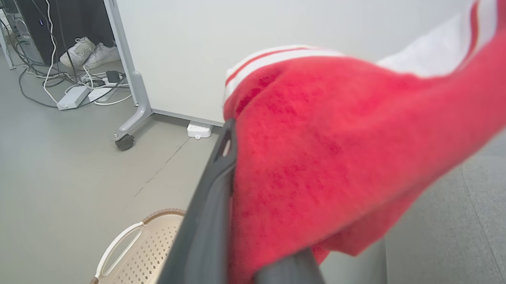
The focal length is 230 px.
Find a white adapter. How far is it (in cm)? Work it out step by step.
Location: (77, 93)
Edge pixels: (63, 109), (84, 86)
Size in pixels = sqrt((84 - 63)^2 + (109 - 86)^2) = 31 px
Actual size: about 16.4 cm
Depth = focal length * actual size / size in pixels = 230 * 16.4 / 31 = 121.7 cm
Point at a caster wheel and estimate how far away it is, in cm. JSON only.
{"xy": [124, 143], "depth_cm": 88.3}
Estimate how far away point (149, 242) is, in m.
0.497
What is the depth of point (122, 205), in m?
0.693
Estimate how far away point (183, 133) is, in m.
0.973
